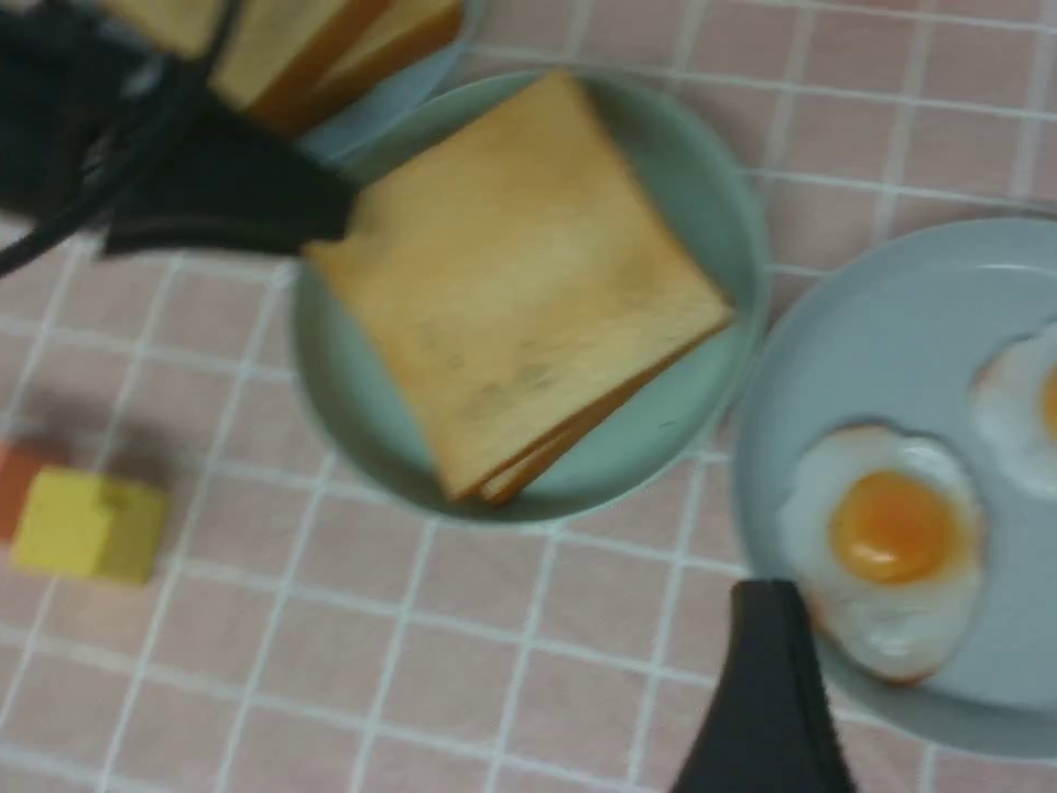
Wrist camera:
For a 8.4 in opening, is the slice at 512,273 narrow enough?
yes
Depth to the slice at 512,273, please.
35.8 cm
